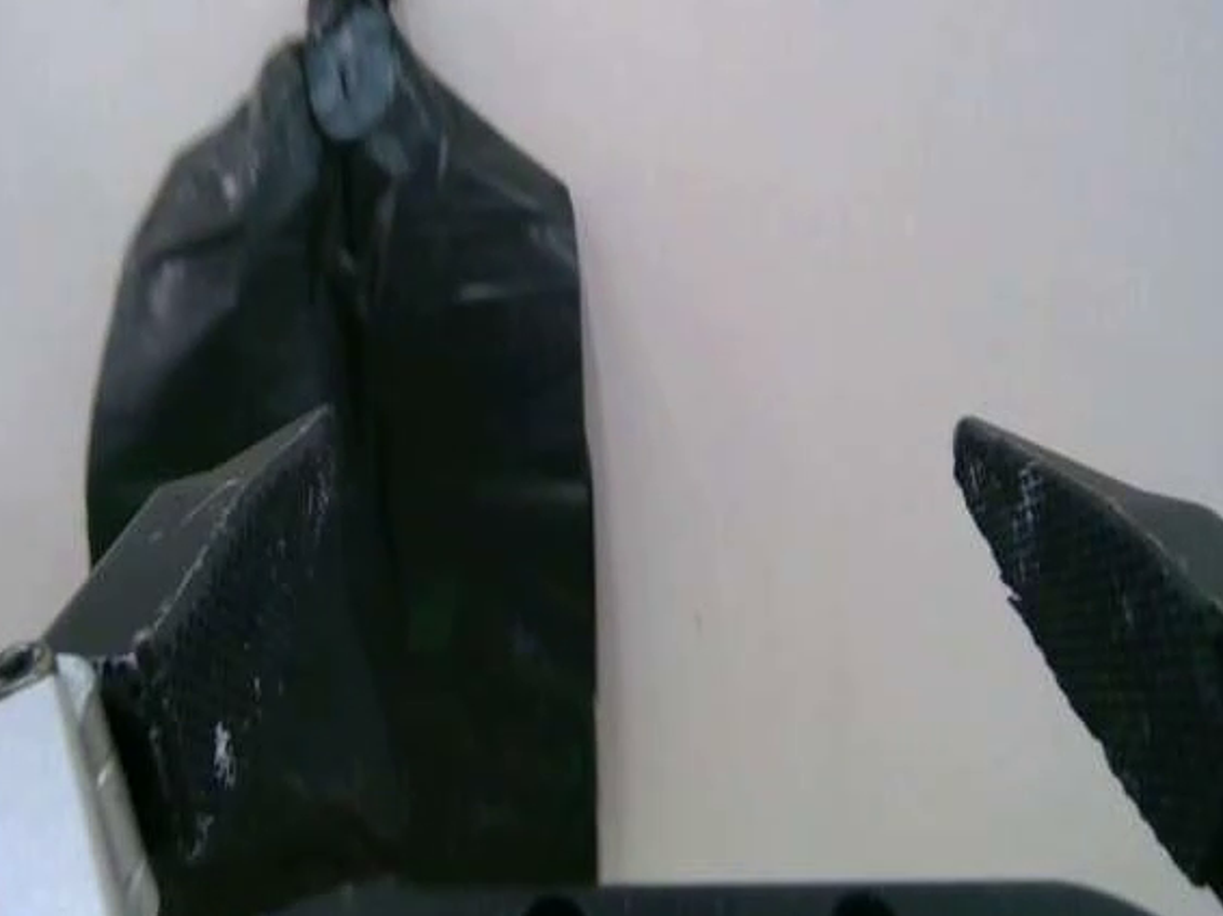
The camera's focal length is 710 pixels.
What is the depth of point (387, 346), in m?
0.488
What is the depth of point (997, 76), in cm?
45.9
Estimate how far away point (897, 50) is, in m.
0.467
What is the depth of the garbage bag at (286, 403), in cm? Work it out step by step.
Actual span: about 31.2 cm
Edges: (97, 405), (583, 400)
Span in the image = sqrt((583 - 97)^2 + (405 - 400)^2) = 486 px
Depth = focal length * actual span / span in the image = 710 * 31.2 / 486 = 45.6 cm
